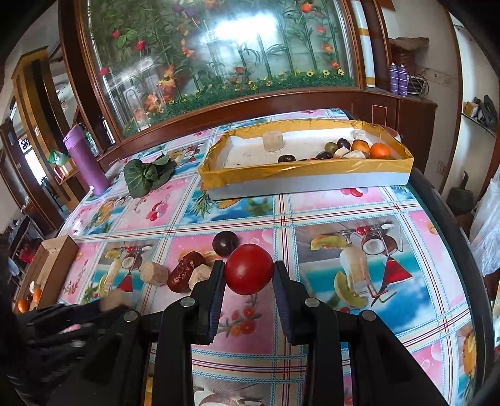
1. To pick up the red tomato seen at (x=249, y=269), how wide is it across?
About 1.3 inches, judging by the image.
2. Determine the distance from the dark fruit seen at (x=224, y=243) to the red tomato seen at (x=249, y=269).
3.1 inches
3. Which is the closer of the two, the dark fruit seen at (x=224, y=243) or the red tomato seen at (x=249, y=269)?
That's the red tomato.
